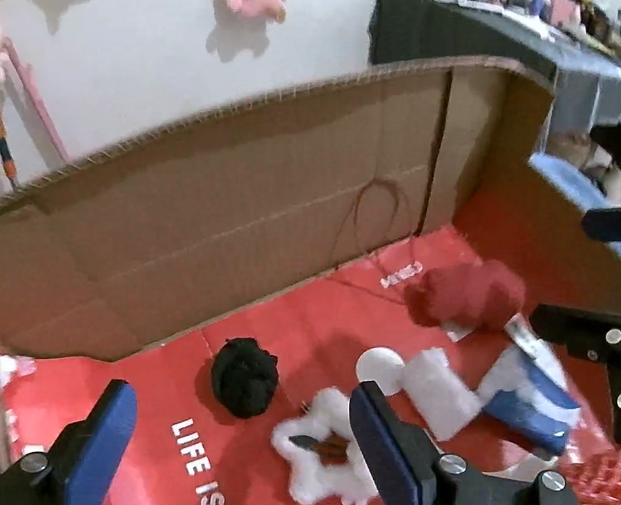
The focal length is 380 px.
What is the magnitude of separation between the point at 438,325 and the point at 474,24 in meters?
0.854

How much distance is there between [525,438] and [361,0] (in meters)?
1.230

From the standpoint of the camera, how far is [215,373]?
184 mm

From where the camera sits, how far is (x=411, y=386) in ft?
0.644

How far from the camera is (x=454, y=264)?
267 mm

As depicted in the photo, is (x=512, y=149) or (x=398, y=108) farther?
(x=512, y=149)

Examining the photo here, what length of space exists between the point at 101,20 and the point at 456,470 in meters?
1.082

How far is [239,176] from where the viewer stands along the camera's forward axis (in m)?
0.166

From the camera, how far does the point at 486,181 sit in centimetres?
27.2

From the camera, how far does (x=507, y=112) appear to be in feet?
0.740

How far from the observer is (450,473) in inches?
2.65

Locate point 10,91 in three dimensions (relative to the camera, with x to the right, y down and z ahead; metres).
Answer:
(-0.756, -0.462, 0.692)

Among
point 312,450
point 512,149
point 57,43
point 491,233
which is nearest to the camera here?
point 312,450

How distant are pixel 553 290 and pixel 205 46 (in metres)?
1.032

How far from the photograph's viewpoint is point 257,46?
0.996m

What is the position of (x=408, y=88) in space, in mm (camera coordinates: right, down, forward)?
(53, -84, 177)

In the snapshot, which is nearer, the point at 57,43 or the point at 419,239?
the point at 419,239

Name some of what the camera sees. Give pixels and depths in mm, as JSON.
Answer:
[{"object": "red box floor", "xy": [146, 479], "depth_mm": 160}]
